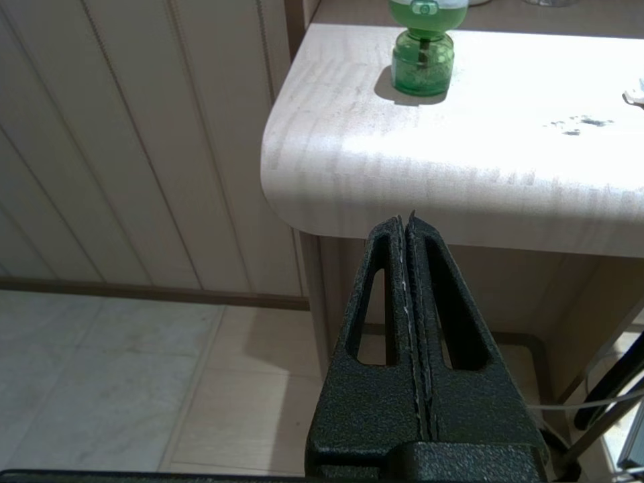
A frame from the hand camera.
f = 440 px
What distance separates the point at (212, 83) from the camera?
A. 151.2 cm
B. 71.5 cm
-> B. 71.5 cm
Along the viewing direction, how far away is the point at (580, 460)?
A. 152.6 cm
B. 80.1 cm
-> B. 80.1 cm
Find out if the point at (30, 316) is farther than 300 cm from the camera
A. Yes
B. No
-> B. No
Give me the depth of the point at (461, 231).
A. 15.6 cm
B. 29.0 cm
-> B. 29.0 cm
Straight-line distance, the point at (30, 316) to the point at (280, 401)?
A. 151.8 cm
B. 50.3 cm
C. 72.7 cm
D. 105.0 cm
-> C. 72.7 cm
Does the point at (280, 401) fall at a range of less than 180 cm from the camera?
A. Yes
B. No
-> A. Yes
